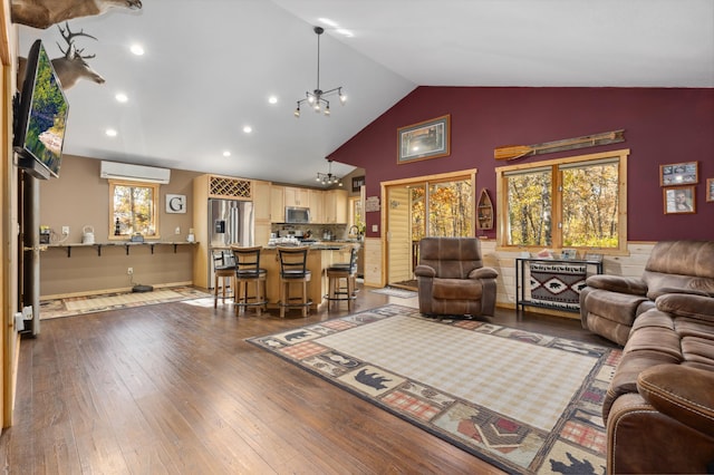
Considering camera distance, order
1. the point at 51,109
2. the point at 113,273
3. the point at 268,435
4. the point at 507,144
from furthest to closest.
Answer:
the point at 113,273 > the point at 507,144 > the point at 51,109 > the point at 268,435

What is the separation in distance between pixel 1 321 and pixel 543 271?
5.29 metres

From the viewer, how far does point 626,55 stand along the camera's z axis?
310 centimetres

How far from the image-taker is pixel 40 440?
6.02ft

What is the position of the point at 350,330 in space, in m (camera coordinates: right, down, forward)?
(-0.07, 1.07, 3.87)

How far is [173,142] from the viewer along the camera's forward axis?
6000 mm

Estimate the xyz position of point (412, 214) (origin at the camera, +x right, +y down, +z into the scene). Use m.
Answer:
(1.24, -0.51, 7.55)

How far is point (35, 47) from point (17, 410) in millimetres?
2233

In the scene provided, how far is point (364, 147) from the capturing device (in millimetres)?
7309

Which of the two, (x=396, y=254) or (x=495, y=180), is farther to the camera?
(x=396, y=254)

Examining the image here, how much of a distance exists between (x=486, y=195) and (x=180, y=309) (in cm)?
497

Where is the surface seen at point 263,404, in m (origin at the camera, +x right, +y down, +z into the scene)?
(-0.61, 1.10, 2.21)

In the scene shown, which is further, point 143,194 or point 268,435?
point 143,194

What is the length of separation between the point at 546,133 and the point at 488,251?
6.27 ft

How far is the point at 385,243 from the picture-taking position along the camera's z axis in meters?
6.91

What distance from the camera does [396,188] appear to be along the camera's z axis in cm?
706

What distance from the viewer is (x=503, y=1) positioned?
103 inches

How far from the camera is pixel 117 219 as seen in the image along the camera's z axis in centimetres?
633

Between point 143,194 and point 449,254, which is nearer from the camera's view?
point 449,254

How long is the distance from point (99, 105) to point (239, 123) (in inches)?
77.0

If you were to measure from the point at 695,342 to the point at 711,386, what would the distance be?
1.31 m

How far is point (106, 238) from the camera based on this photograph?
6191 millimetres

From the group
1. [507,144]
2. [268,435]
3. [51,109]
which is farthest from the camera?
[507,144]
